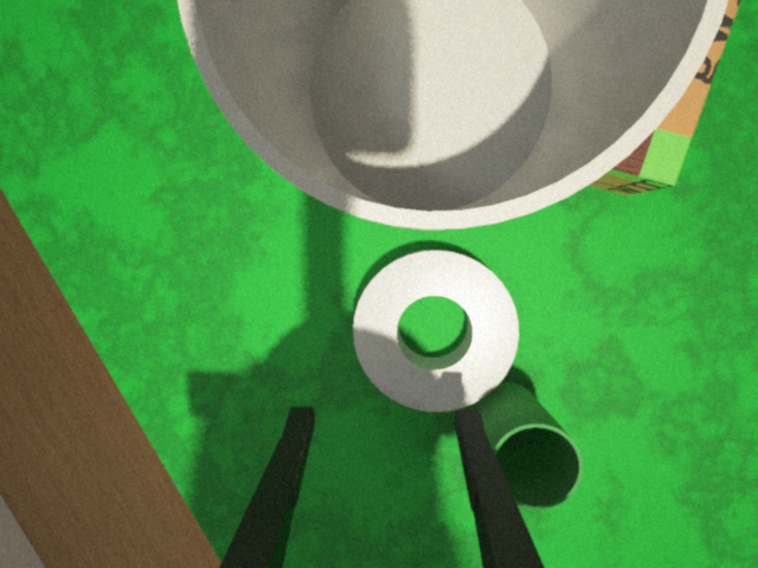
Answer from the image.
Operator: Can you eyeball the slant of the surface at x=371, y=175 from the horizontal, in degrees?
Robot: 0 degrees
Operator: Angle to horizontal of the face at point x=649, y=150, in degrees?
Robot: 0 degrees
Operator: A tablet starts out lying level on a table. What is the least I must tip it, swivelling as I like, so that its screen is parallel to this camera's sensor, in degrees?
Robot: 8 degrees
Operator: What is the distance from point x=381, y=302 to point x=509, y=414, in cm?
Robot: 6.6 cm
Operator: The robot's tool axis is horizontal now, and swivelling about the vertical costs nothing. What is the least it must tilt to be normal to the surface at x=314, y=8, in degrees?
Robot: 6 degrees
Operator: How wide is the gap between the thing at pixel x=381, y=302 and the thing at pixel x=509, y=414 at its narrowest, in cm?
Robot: 0.4 cm
